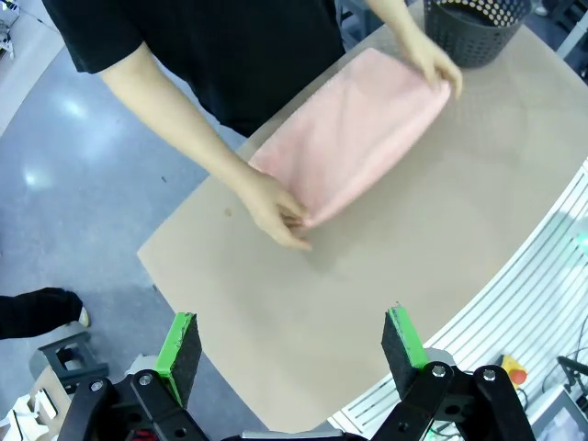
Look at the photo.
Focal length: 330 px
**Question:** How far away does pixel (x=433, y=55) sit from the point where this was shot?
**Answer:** about 0.548 metres

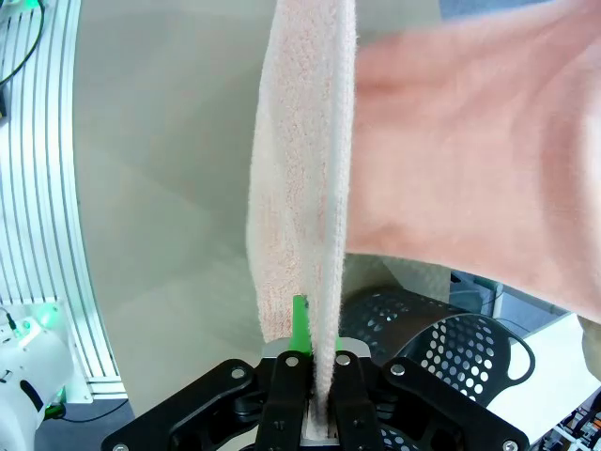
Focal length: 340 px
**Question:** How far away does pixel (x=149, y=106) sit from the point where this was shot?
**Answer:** about 0.408 metres

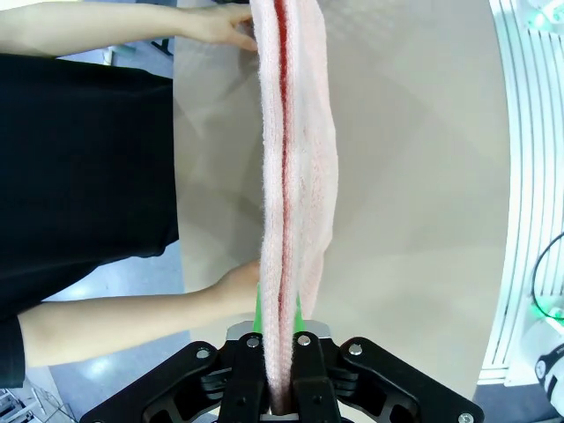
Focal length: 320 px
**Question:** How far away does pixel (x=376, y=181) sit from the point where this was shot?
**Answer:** about 0.489 metres

